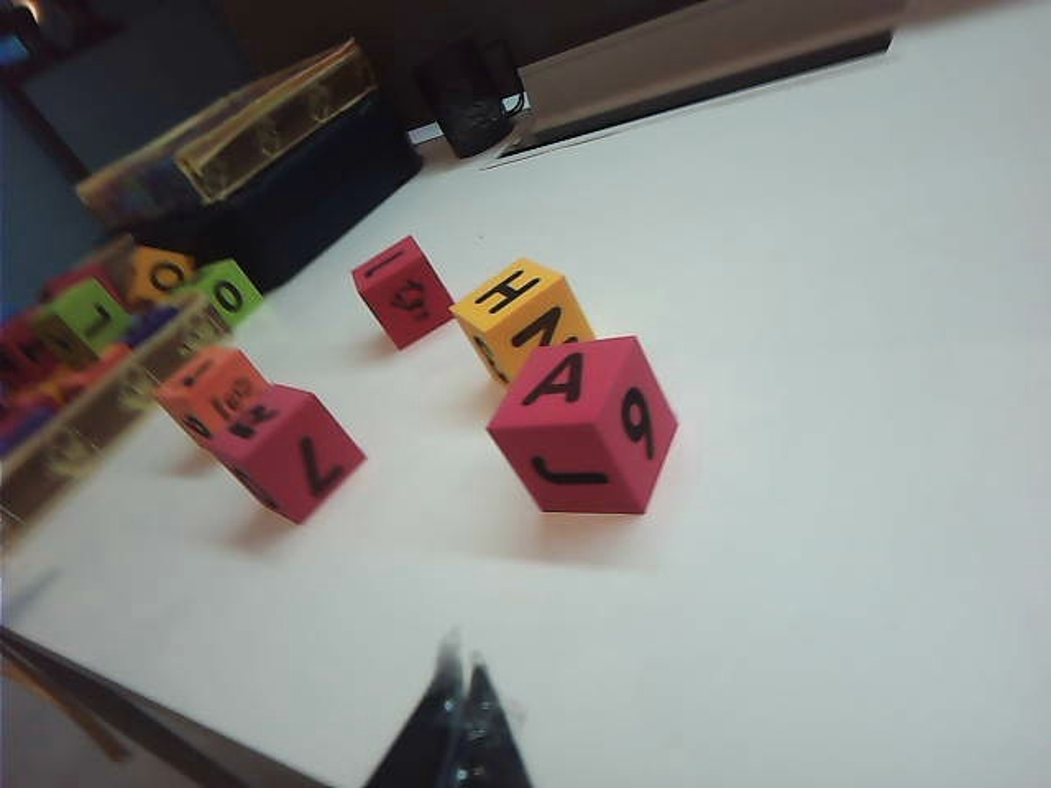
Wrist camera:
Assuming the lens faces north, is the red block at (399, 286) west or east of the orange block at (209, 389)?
east
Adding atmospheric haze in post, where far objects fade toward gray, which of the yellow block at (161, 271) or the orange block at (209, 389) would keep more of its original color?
the orange block
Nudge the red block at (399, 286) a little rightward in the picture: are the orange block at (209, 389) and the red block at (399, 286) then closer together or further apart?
further apart
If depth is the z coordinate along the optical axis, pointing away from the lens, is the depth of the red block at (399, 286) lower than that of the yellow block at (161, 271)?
yes
